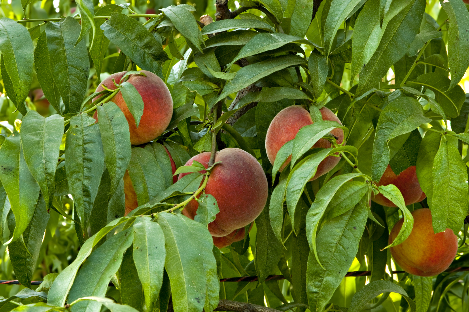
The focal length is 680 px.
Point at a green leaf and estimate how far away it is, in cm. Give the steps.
Position in the image: (84, 163)
Opposite edges: (83, 115), (84, 230)
Size in pixels = √((84 − 83)² + (230 − 115)²) = 115 px
True size ≈ 9.2 cm
Depth = focal length × true size / size in pixels = 680 × 9.2 / 115 = 54.4 cm
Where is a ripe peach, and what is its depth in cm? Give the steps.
Position in the image: (232, 190)
Opposite edges: (226, 235), (236, 148)
Size in pixels = √((236 − 226)² + (235 − 148)²) = 88 px
True size ≈ 7.8 cm
Depth = focal length × true size / size in pixels = 680 × 7.8 / 88 = 60.3 cm
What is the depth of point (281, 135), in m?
0.629
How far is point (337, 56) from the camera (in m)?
0.651
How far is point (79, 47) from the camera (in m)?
0.644
